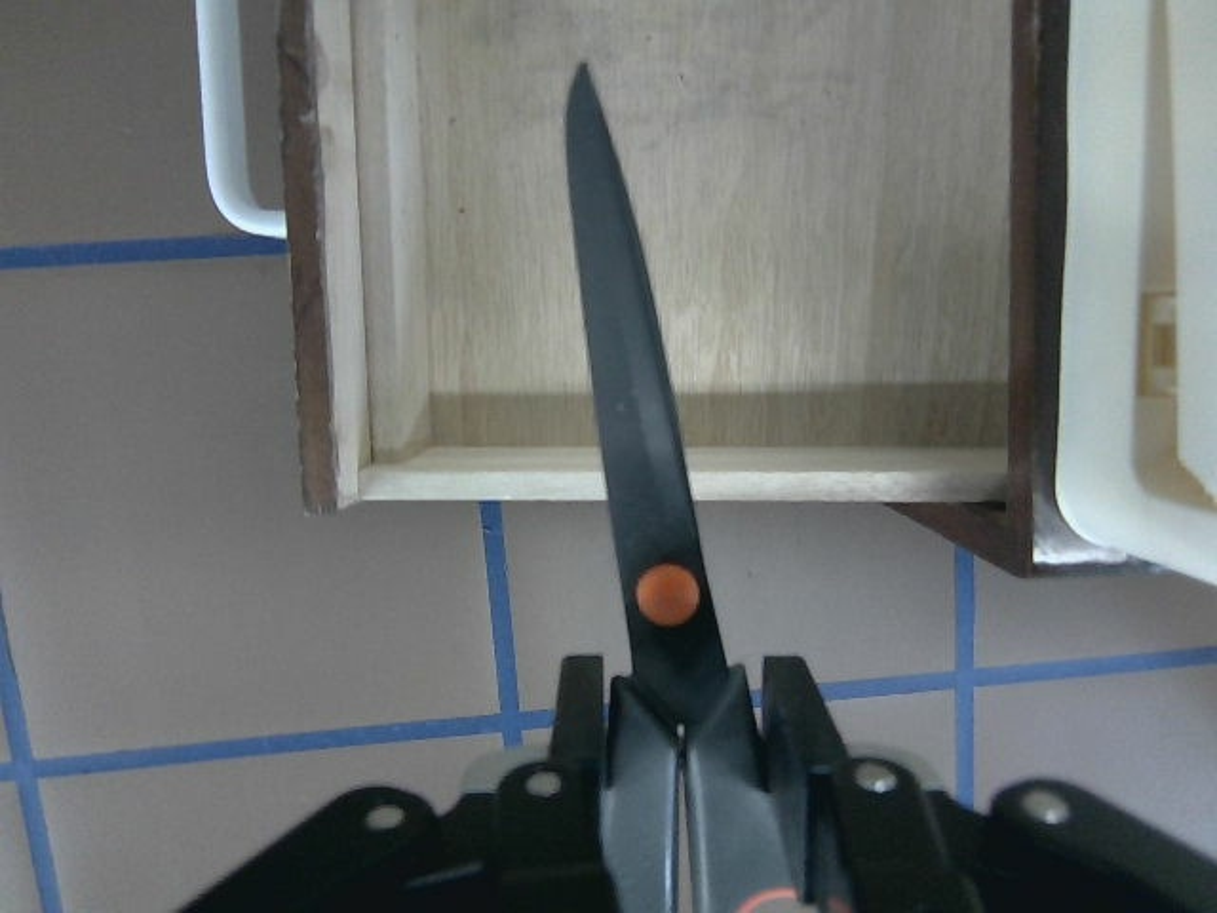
(1) Starting a slow upward pan at the bottom of the picture, which would a viewer see before the other: the blade seen at [677, 660] or the handle seen at [221, 84]?
Solution: the blade
(2) If the handle seen at [221, 84] slid into the blade seen at [677, 660], which way would the blade seen at [677, 660] get knocked from the camera's view, right or left?
Solution: right
(3) If the image is covered over from the bottom upward, is the handle seen at [221, 84] hidden before the blade seen at [677, 660]?
Solution: no
(4) With equal real widths, which would appear wider in the image: the handle seen at [221, 84] or the blade seen at [677, 660]?
Solution: the blade
(5) Which half of a non-mirrored copy of this photo contains the handle seen at [221, 84], left or right?
Solution: left
(6) If I tell someone to run a cable straight from the camera to one object, which needs less cable, the blade seen at [677, 660] or the handle seen at [221, 84]?
Solution: the blade
